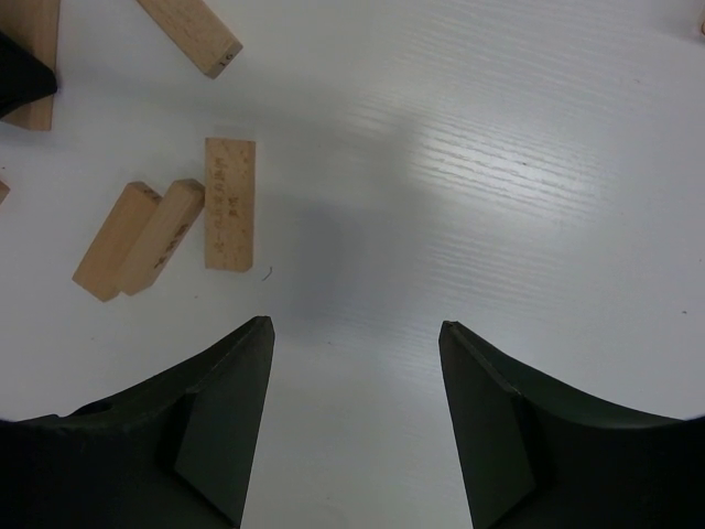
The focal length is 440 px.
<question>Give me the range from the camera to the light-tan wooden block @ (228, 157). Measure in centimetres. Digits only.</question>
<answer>23.8</answer>
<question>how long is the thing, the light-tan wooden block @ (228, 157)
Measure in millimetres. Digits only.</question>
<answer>73</answer>
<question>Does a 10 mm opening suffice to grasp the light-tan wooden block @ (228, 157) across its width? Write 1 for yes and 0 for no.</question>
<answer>0</answer>
